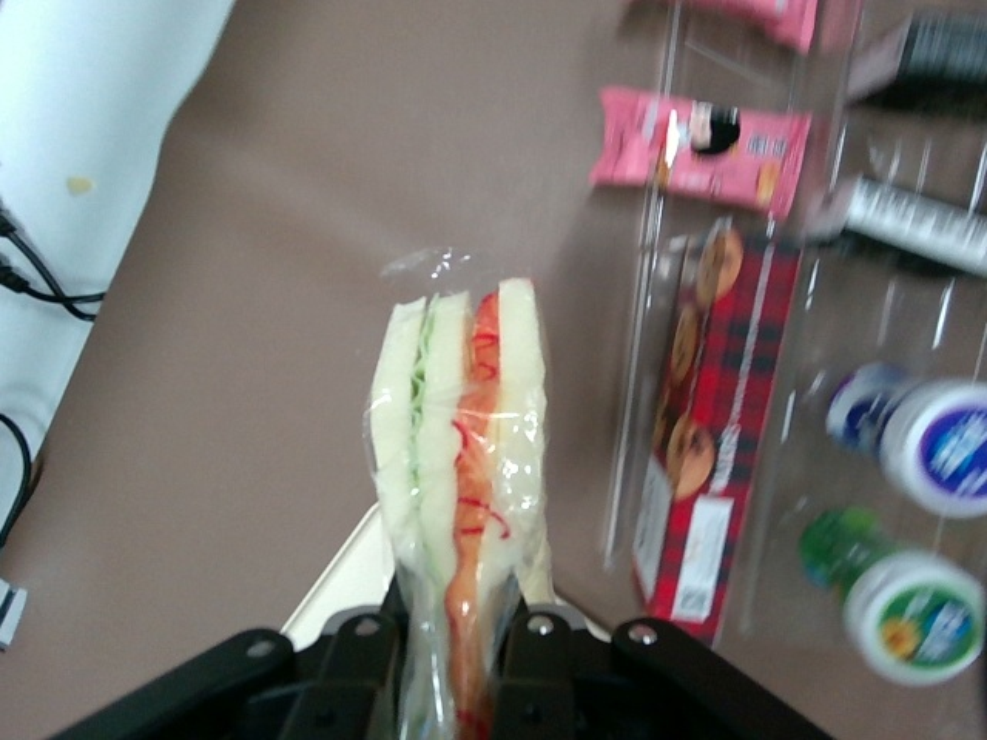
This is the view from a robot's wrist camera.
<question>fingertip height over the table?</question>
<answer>11 inches</answer>
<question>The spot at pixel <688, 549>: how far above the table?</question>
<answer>4 inches</answer>
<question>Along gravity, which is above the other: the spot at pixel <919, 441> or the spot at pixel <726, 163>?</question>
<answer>the spot at pixel <919, 441></answer>
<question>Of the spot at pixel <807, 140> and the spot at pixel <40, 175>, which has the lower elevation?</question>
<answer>the spot at pixel <40, 175></answer>
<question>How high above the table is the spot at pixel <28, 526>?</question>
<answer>0 inches</answer>
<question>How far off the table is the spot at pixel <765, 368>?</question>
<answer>4 inches</answer>
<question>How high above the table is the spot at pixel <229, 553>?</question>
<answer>0 inches</answer>
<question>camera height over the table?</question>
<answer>17 inches</answer>
